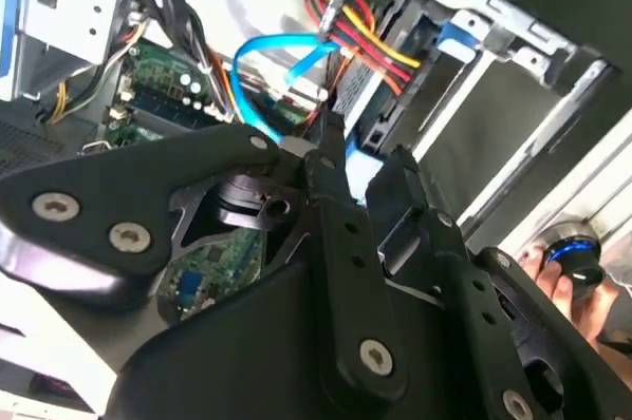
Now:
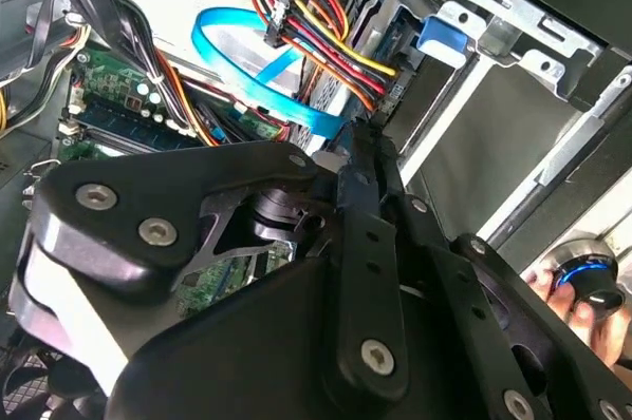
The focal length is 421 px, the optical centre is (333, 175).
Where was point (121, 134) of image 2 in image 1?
[165, 118]
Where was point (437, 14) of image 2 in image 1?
[451, 20]
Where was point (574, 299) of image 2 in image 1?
[559, 275]
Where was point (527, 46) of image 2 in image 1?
[520, 46]
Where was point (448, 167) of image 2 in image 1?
[452, 150]
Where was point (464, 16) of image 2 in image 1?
[472, 22]
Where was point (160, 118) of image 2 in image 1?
[199, 106]
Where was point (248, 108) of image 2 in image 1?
[282, 96]
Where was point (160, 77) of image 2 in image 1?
[209, 68]
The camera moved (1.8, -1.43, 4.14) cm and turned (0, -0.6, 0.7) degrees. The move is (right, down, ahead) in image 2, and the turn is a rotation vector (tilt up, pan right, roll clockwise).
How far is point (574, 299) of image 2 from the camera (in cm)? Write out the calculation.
Same point in image 1: (559, 275)
Lens distortion: small
Without the rotation = (559, 275) rotated by (0, 0.6, -0.7) degrees = (566, 273)
Parallax in y = 273 − 299 = -26 px
Pixels from centre = 273 − 175 = 98 px
Depth = (focal length × move down − pixels from centre × move ahead) / parallax = (421 × (-1.43) − 98 × 4.14) / (-26) = (-602.03 − 405.72) / (-26) = -1007.75 / (-26) = 38.8 cm
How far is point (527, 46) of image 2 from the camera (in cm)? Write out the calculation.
Same point in image 1: (520, 46)
Lens distortion: small
Without the rotation = (520, 46) rotated by (0, 0.6, -0.7) degrees = (524, 43)
Parallax in x = 524 − 527 = -3 px, too small to triangulate
Depth ≈ 14.4 cm
